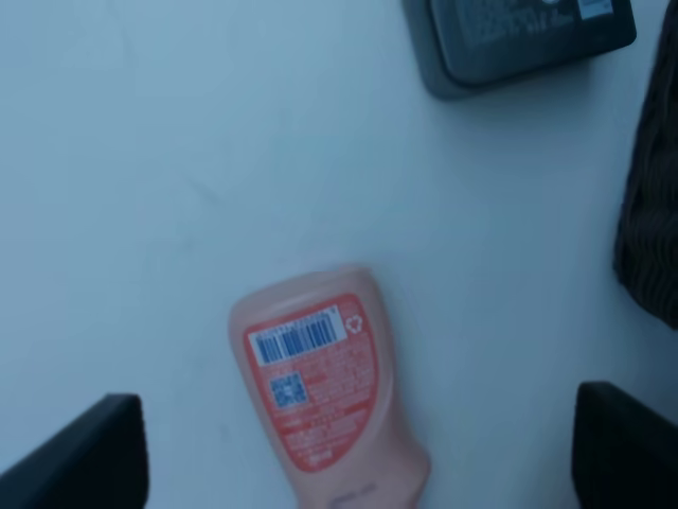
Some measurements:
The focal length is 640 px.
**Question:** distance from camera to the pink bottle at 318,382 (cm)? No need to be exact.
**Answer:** approx. 21 cm

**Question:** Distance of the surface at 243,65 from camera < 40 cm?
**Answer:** yes

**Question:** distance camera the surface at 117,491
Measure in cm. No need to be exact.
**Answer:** approx. 11 cm

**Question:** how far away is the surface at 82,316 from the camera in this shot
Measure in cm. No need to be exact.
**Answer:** approx. 23 cm

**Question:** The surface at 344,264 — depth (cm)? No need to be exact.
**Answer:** approx. 24 cm

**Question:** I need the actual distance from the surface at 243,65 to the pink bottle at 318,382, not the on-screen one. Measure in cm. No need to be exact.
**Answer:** approx. 11 cm

